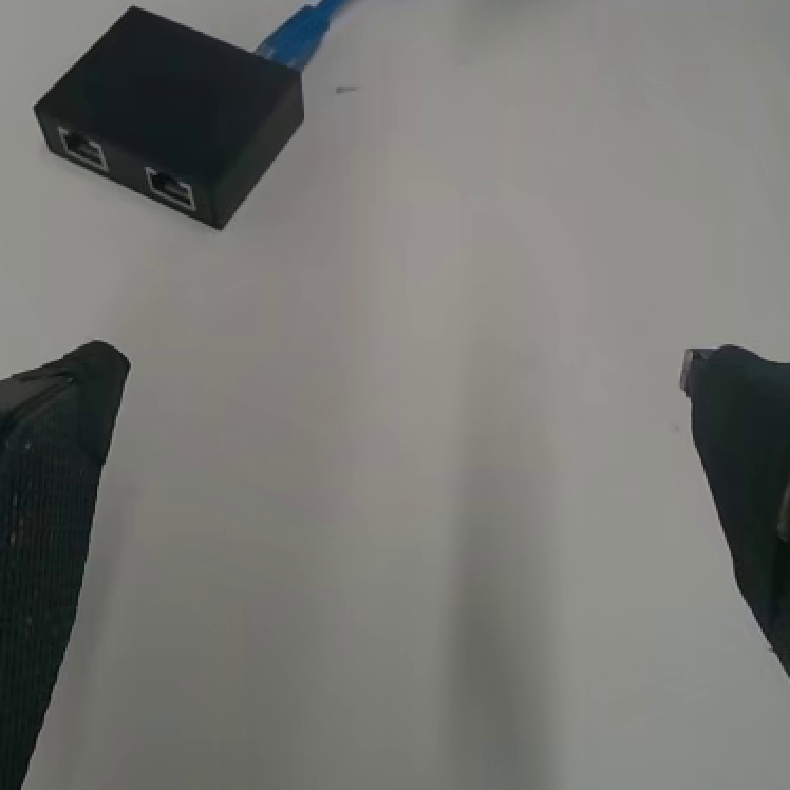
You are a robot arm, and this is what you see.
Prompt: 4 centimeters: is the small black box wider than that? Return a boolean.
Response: True

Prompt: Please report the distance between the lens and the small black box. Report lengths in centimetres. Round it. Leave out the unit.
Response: 21

